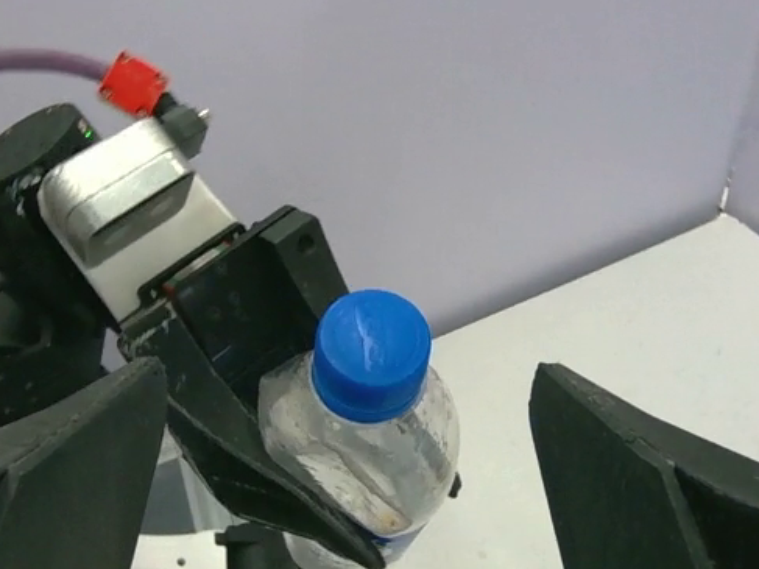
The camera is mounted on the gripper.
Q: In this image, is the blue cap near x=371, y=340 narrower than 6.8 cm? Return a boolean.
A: true
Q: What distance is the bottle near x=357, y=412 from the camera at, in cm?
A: 17.8 cm
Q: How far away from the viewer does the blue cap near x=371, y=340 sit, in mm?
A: 173 mm
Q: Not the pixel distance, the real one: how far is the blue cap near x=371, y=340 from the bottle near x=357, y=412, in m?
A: 0.020 m
